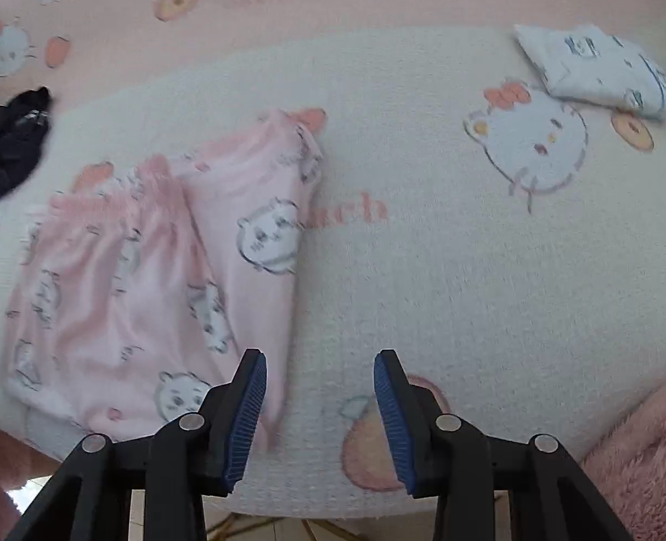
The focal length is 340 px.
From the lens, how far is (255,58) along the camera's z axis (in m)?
0.364

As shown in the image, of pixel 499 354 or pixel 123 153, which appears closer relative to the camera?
pixel 499 354

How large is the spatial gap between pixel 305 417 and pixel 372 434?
4.7 cm

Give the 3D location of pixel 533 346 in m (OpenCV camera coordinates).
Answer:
(0.148, 0.055, 0.214)

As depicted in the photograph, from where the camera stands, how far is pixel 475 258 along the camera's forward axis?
243 mm

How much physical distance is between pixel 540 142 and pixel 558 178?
44 mm

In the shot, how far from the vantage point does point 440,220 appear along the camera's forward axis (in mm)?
257

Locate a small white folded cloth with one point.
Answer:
(599, 69)

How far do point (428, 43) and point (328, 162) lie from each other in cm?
24.1

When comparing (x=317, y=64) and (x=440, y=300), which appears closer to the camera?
(x=440, y=300)

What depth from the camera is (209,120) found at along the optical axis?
32.6cm

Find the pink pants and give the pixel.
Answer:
(144, 299)

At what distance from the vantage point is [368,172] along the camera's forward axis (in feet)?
0.914

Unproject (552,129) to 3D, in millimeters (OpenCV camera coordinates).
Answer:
(235, -149, 282)

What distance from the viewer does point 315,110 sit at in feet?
1.030

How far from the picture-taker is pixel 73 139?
0.362 m

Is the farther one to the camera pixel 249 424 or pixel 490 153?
pixel 490 153

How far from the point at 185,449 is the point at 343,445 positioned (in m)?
0.162

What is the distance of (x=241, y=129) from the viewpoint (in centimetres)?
31.4
